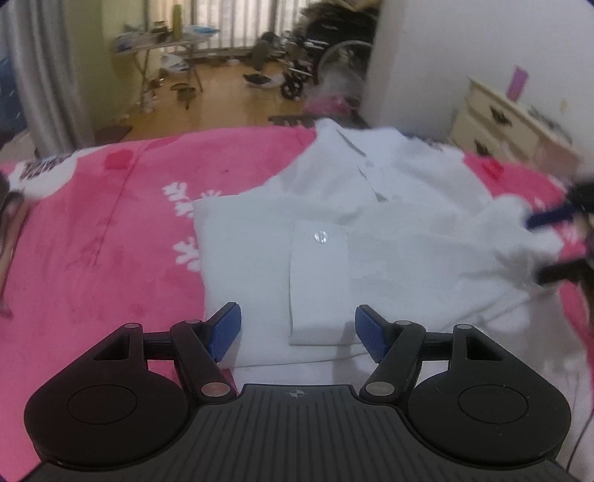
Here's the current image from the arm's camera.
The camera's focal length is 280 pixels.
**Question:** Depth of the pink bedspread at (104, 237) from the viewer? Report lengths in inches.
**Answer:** 8.7 inches.

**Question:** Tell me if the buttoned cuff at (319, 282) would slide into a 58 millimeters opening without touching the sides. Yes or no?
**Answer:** Yes.

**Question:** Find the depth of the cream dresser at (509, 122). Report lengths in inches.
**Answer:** 31.0 inches.

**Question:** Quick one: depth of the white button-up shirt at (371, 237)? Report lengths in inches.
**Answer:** 9.1 inches.

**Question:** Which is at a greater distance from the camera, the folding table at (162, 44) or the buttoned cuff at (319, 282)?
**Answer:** The folding table.

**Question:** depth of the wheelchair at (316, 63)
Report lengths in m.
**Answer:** 1.414 meters.

